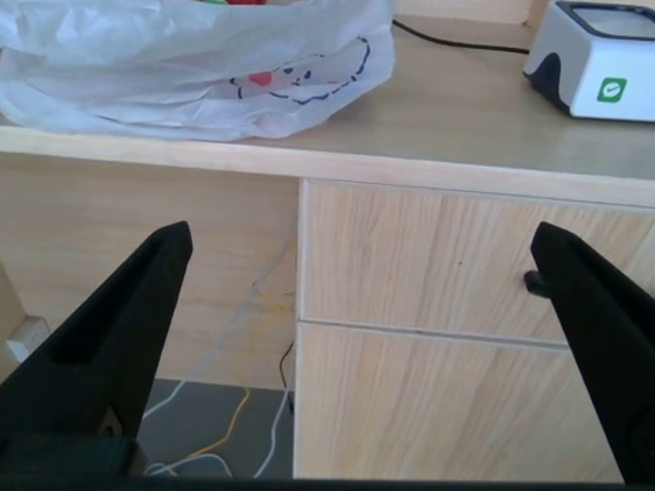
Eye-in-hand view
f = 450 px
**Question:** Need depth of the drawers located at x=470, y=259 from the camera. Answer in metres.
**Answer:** approximately 0.296 m

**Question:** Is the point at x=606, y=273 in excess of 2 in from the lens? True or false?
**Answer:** true

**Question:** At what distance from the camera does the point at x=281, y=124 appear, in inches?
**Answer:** approximately 10.3 in

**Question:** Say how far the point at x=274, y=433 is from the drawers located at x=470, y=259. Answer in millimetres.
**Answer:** approximately 882 mm

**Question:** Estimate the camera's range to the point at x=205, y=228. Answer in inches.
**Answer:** approximately 33.2 in

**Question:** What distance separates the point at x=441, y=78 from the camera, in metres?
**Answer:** approximately 0.382 m

